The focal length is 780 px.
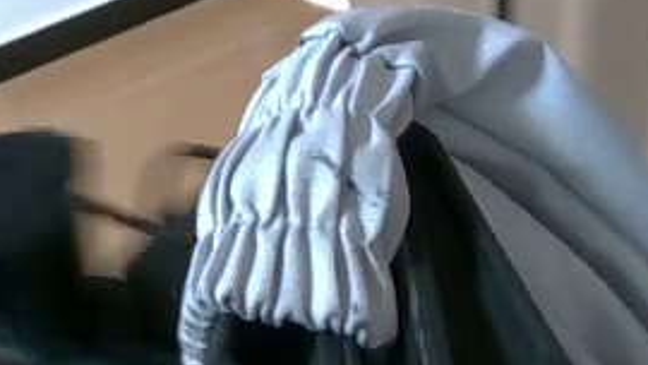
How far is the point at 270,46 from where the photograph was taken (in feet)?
5.721

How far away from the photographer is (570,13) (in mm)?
1105

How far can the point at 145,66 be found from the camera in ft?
5.924

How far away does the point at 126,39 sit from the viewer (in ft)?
6.286

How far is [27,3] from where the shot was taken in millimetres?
1992

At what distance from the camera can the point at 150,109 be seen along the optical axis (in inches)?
65.63

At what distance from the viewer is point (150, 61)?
1809 millimetres

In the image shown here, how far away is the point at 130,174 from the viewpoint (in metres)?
1.518

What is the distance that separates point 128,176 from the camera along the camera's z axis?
59.60 inches
